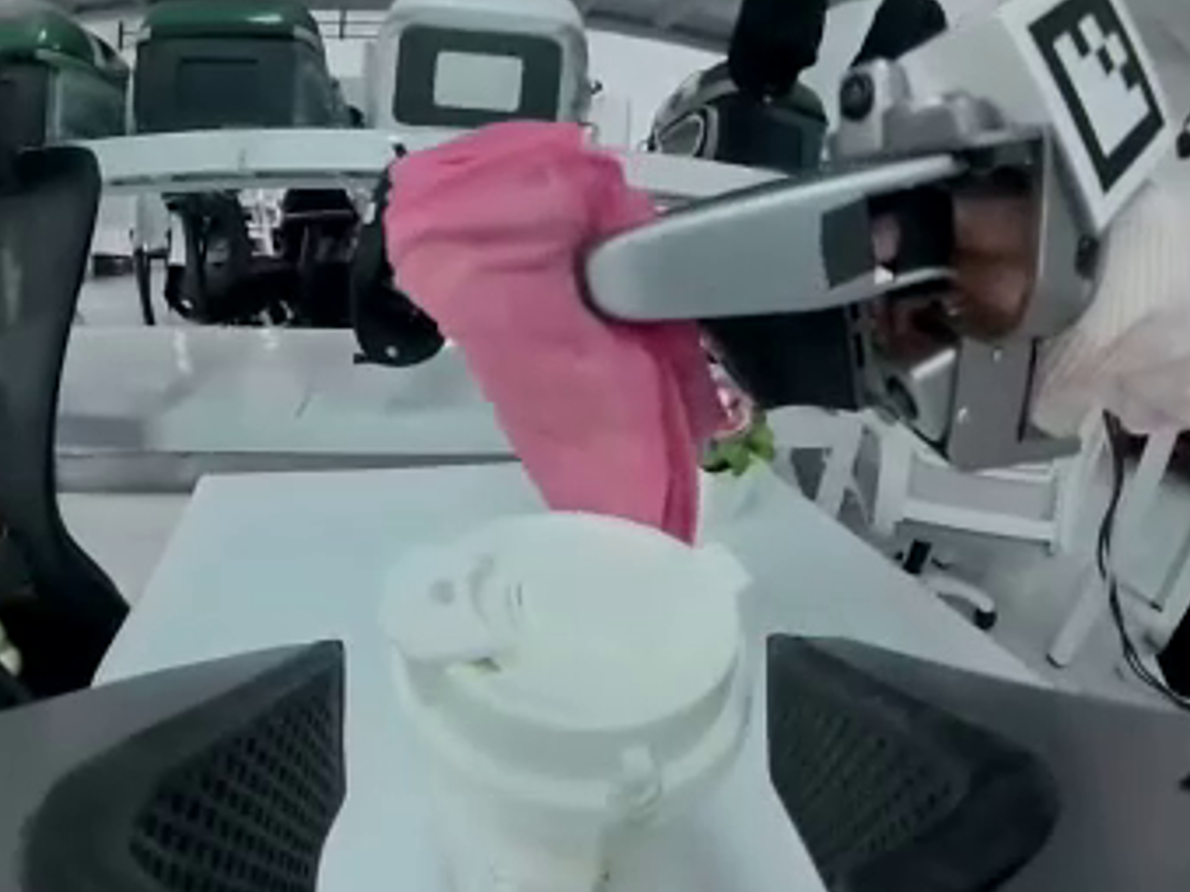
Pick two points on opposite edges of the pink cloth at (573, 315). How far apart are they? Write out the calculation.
Real size ~ 12.7 cm
Edge pixels: (454, 141), (699, 499)
Apparent size = sqrt((699 - 454)**2 + (499 - 141)**2) = 434 px
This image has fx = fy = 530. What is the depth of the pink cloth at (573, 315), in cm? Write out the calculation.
Distance = focal length * real size / apparent size = 530 * 12.7 / 434 = 15.5 cm
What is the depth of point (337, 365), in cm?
93.0
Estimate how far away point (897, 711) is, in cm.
5.8
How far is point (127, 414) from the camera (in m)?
0.647
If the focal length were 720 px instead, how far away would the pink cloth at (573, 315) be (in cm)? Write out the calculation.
Distance = focal length * real size / apparent size = 720 * 12.7 / 434 = 21.1 cm
